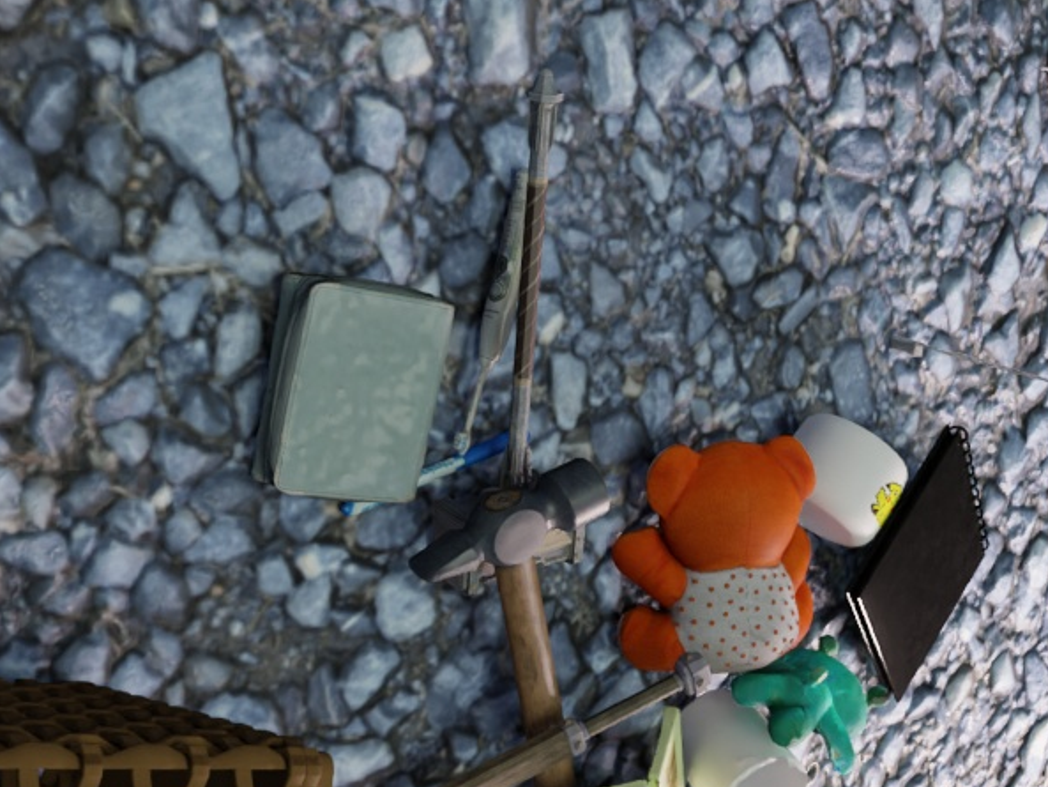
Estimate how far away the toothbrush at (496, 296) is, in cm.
103.1
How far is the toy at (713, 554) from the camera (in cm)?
117.3
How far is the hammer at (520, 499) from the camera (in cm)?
99.6
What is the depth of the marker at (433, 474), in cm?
103.2
